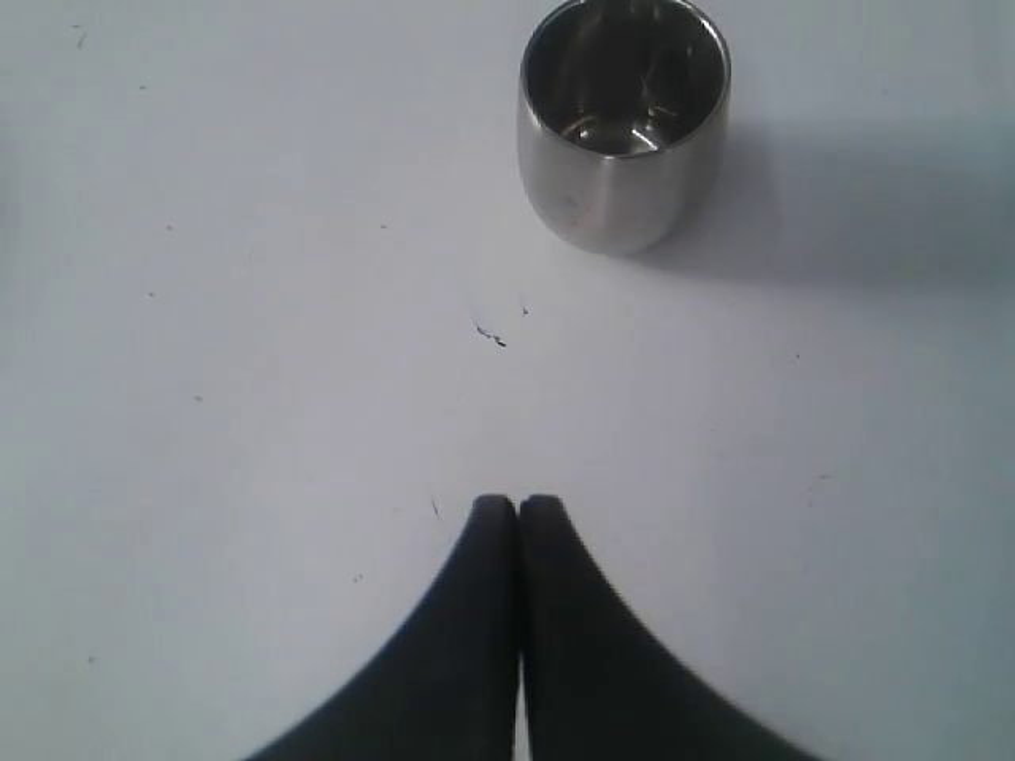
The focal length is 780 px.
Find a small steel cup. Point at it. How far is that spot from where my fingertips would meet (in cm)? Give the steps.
Where the fingertips would meet: at (516, 553), depth ≈ 12.0 cm
Small steel cup: at (625, 78), depth ≈ 29.9 cm
Forward = object depth - fingertip depth = 29.9 - 12.0 = 17.9 cm
Right of the fingertips ≈ 4.4 cm
Down from the fingertips ≈ -13.4 cm
Total distance = √(forward² + right² + down²) = √(17.9² + 4.4² + (-13.4)²) = 22.8 cm
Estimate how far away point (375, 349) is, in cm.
30.8
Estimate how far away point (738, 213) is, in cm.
31.8
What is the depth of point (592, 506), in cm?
27.6
